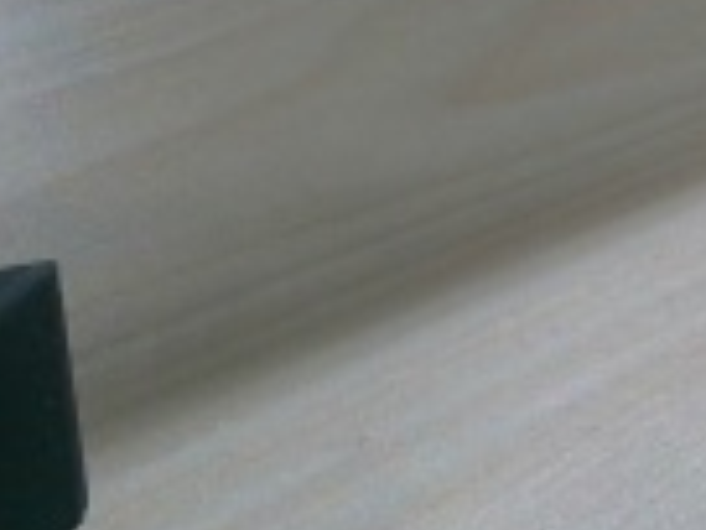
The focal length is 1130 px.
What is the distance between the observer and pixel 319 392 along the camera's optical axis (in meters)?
0.13

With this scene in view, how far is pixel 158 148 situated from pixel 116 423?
4.2cm

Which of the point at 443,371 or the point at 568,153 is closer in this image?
the point at 443,371

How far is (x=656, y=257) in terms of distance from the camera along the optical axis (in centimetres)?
14.5

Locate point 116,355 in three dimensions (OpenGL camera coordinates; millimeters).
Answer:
(-26, -10, -133)

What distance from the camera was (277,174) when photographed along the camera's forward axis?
15.2 cm

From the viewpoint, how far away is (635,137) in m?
0.16

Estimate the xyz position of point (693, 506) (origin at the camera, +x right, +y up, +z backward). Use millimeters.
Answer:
(38, -27, -122)

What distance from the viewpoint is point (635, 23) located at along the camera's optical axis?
0.18 m

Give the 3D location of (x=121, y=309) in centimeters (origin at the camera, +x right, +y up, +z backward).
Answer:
(-2.6, -0.5, -13.7)

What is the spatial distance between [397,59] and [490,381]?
58mm

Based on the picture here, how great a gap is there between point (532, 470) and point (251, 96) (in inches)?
2.68

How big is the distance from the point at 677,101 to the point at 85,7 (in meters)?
0.09

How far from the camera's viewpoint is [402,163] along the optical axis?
154 millimetres

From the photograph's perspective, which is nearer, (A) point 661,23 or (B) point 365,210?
(B) point 365,210

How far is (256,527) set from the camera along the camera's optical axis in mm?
120

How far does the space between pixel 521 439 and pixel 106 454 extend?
45mm

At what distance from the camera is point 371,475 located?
0.12 m

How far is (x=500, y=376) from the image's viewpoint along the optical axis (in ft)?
0.43

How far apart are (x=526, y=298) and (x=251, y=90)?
5.1 cm

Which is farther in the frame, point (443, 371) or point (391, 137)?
point (391, 137)
